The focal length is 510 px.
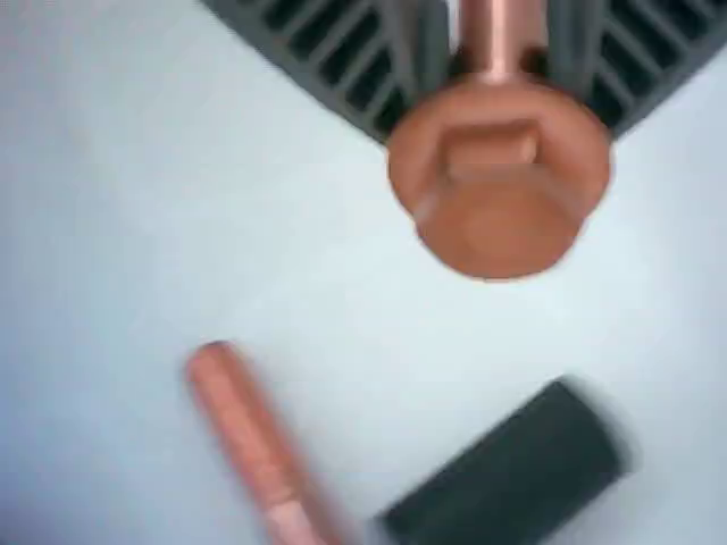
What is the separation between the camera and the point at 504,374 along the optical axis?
22.1 centimetres

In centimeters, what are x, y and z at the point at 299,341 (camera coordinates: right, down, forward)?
(-2.7, 3.0, 22.1)

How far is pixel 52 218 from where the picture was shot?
205mm

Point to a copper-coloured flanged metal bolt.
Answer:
[501,183]

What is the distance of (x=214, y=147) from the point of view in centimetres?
19.4

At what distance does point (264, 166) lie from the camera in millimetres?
196

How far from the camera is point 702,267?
201mm

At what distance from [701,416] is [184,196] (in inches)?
9.33

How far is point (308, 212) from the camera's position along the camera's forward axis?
20.1 centimetres

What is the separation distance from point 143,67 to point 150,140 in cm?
2.5

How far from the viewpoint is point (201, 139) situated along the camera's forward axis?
19.3 centimetres

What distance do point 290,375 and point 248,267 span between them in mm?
52

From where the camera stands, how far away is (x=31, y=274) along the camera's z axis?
214mm

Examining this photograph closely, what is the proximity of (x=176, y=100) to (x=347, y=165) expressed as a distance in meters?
0.066

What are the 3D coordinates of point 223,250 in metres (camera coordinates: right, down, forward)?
(-0.057, -0.009, 0.208)
